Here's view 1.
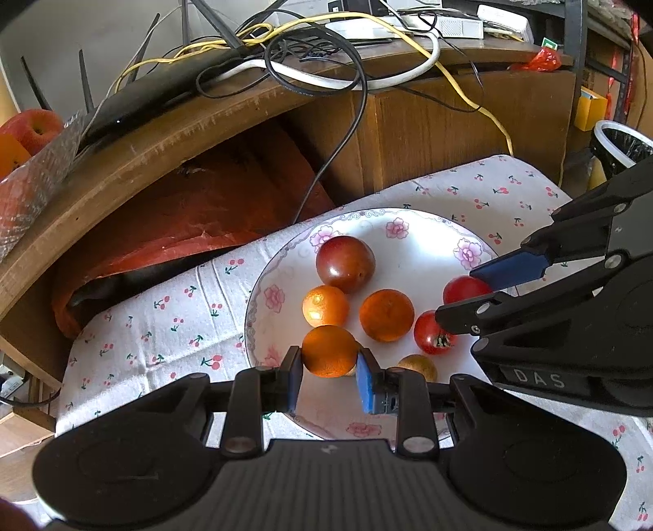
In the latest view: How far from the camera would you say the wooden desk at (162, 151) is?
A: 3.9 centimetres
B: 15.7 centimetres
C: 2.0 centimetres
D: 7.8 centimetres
B
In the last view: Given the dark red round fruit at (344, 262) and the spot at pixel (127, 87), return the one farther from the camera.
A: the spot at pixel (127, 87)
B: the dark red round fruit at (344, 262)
A
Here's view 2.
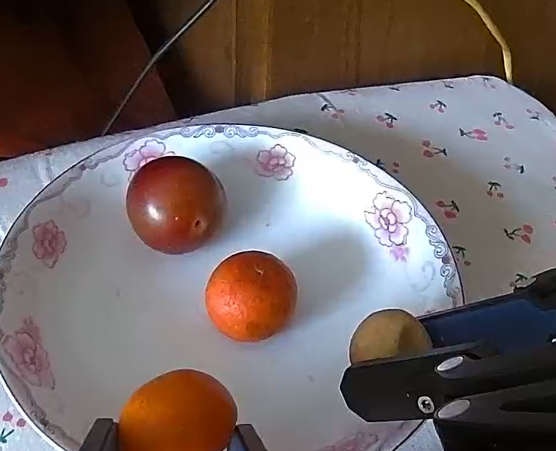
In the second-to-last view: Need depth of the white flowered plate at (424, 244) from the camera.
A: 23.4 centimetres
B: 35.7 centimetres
A
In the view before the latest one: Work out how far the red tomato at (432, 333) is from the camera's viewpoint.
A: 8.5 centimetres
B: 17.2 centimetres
B
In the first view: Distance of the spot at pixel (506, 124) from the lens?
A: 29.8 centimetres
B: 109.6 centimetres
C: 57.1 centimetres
A
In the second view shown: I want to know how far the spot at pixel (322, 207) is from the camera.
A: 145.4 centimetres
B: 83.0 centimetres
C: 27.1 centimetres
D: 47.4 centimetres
C
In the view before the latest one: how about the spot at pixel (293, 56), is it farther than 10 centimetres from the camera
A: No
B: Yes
B
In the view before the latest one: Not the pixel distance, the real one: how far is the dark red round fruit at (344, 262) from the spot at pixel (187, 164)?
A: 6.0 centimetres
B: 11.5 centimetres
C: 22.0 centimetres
C
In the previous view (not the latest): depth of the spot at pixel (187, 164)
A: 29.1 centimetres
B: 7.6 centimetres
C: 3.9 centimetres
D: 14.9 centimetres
A
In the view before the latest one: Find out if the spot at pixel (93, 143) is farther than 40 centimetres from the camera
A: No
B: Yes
A
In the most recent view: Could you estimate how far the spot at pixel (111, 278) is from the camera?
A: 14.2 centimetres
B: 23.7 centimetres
B
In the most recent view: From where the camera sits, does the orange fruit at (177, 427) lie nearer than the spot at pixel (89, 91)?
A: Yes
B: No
A
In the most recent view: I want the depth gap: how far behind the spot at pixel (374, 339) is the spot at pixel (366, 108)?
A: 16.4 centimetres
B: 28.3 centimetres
A
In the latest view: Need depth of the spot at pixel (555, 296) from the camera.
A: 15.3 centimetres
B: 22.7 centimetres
A
